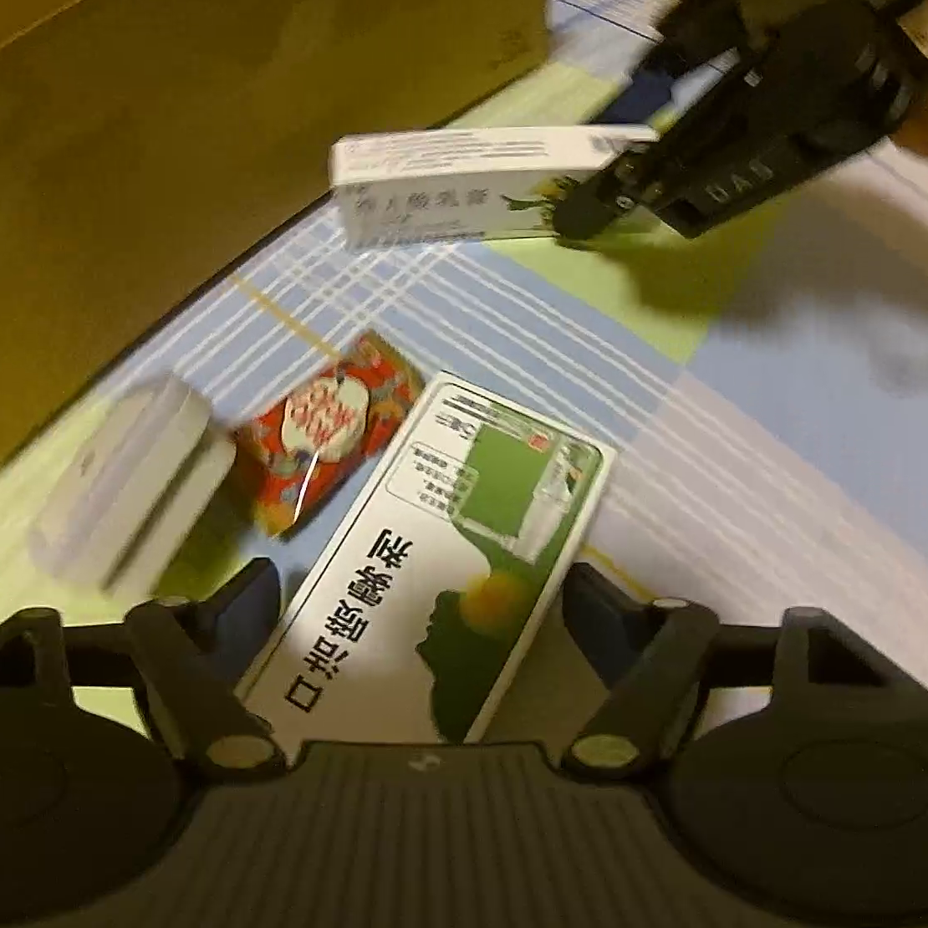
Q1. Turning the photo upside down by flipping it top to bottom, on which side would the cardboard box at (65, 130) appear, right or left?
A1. Left.

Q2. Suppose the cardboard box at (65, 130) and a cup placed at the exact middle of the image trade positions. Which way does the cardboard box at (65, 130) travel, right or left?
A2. Right.

